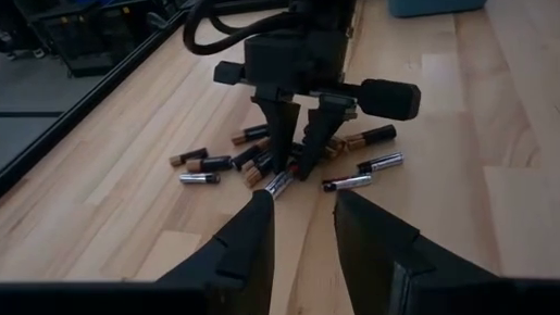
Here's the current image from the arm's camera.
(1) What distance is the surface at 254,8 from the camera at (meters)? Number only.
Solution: 0.717
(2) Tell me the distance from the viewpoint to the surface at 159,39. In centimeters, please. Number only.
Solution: 69.2
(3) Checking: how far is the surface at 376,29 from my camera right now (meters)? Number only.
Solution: 0.542
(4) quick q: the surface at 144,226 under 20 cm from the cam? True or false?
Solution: False.
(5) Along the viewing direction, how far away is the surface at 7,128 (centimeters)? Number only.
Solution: 243.3
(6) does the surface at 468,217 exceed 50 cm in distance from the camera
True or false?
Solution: False.
